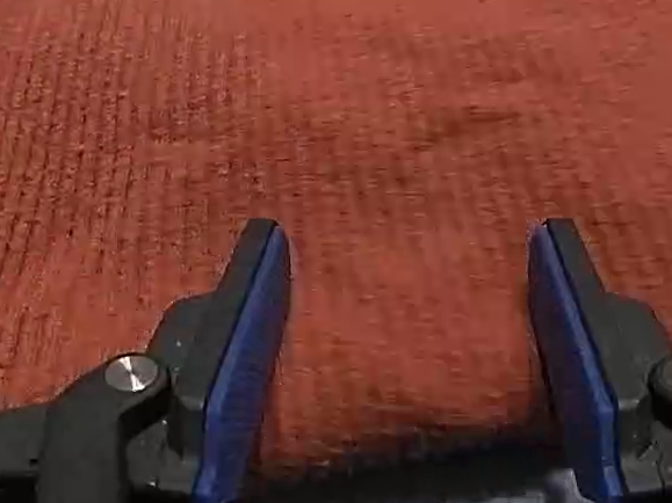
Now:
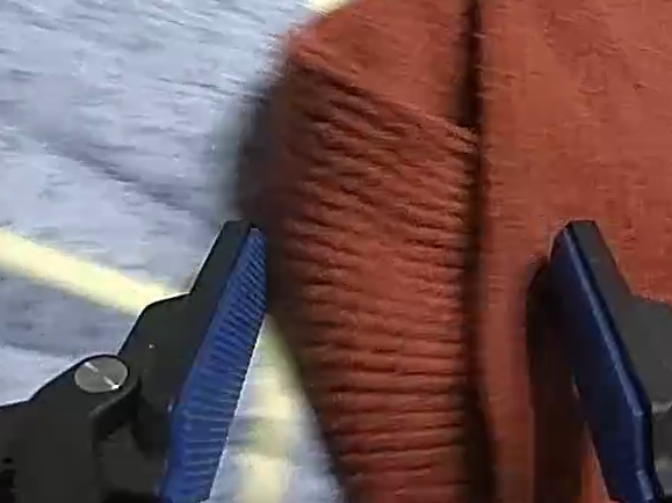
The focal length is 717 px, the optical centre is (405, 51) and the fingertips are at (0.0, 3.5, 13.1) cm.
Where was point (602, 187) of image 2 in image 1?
[50, 64]
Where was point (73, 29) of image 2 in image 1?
out of view
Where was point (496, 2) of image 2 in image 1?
out of view
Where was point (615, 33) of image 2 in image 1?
out of view
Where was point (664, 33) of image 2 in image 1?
out of view
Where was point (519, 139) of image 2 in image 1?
out of view
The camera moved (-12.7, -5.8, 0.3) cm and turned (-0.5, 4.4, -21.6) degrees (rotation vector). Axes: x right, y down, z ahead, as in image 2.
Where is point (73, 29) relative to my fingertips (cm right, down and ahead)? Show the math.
In image 1: out of view, so can't triangulate
Depth ≈ 13.9 cm
Right of the camera ≈ -7.0 cm
Down from the camera ≈ -0.5 cm
From the fingertips = (right, down, depth) - fingertips = (-7.0, -0.5, 13.9) - (0.0, 3.5, 13.1) = (-7.0, -4.0, 0.8) cm
Would the fingertips close on that exact spot? no
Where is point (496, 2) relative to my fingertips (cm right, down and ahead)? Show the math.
In image 1: out of view, so can't triangulate
Depth ≈ 16.0 cm
Right of the camera = (x - centre x) × depth / focal length = (496 - 405) × 16.0 / 717 = 2.0 cm
Down from the camera = (y - centre y) × depth / focal length = (2 - 51) × 16.0 / 717 = -1.1 cm
From the fingertips = (right, down, depth) - fingertips = (2.0, -1.1, 16.0) - (0.0, 3.5, 13.1) = (2.0, -4.6, 2.9) cm
Would the fingertips close on that exact spot? no
